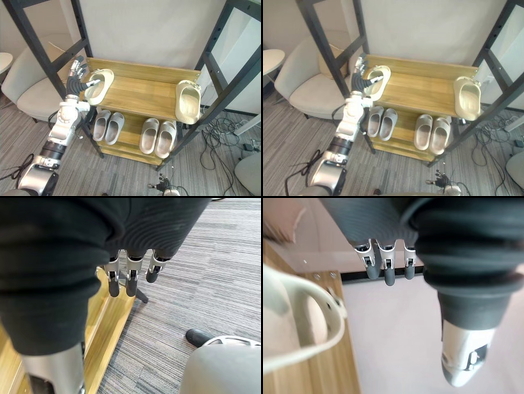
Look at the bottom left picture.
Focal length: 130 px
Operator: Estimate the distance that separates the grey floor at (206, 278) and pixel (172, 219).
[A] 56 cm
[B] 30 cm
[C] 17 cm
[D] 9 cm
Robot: A
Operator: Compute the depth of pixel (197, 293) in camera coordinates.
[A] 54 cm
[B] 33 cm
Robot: A
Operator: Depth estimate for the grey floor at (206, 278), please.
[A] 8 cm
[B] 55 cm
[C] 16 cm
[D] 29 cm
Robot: B
